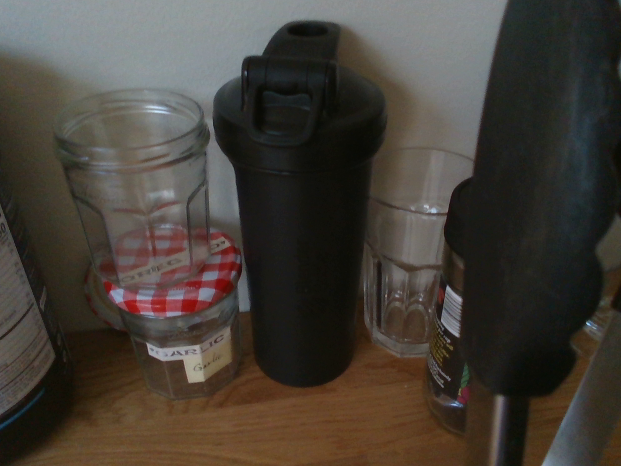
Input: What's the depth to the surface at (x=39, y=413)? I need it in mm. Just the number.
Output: 355
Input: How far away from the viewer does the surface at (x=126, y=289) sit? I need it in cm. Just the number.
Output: 33.7
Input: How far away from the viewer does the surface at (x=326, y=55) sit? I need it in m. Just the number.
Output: 0.300
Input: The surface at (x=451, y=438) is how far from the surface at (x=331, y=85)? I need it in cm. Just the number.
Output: 23.2
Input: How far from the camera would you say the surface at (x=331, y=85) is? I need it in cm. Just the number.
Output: 28.0
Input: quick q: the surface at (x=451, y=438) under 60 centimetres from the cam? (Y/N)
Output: Y
